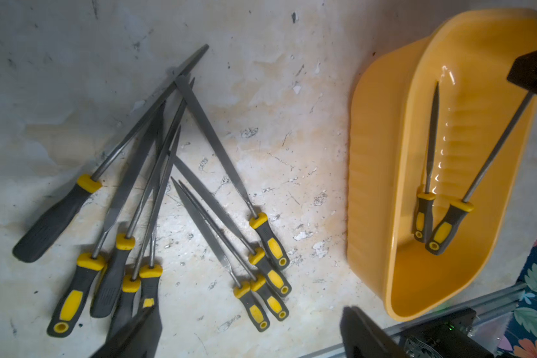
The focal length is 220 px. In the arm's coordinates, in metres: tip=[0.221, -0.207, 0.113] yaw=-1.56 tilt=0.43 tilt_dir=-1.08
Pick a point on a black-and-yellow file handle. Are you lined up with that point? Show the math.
Black-and-yellow file handle: at (69, 307)
Where the gripper would land: (212, 225)
Error right in the image ~ -0.104 m
Error up in the image ~ -0.040 m
Image right, in the arm's axes = (cos(yaw), sin(yaw)) = (cos(-1.56), sin(-1.56)) = (0.011, -1.000)
Image up, in the arm's axes = (-sin(yaw), cos(yaw)) = (1.000, 0.011)
Move = error right * image right + error up * image up = -0.104 * (0.011, -1.000) + (-0.040) * (1.000, 0.011) = (-0.041, 0.104) m
Goal = tip + move = (0.221, -0.207) + (-0.041, 0.104) = (0.180, -0.103) m
Distance to move = sqrt((-0.041)**2 + 0.104**2) = 0.112 m
Lined up (within 0.02 m)? 0.112 >= 0.02, so no
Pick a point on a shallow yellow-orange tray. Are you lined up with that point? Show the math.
Shallow yellow-orange tray: at (465, 57)
Where the gripper would land: (212, 225)
Error right in the image ~ 0.253 m
Error up in the image ~ 0.137 m
Image right, in the arm's axes = (cos(yaw), sin(yaw)) = (cos(-1.56), sin(-1.56)) = (0.011, -1.000)
Image up, in the arm's axes = (-sin(yaw), cos(yaw)) = (1.000, 0.011)
Move = error right * image right + error up * image up = 0.253 * (0.011, -1.000) + 0.137 * (1.000, 0.011) = (0.140, -0.251) m
Goal = tip + move = (0.221, -0.207) + (0.140, -0.251) = (0.361, -0.458) m
Distance to move = sqrt(0.140**2 + (-0.251)**2) = 0.287 m
Lined up (within 0.02 m)? 0.287 >= 0.02, so no
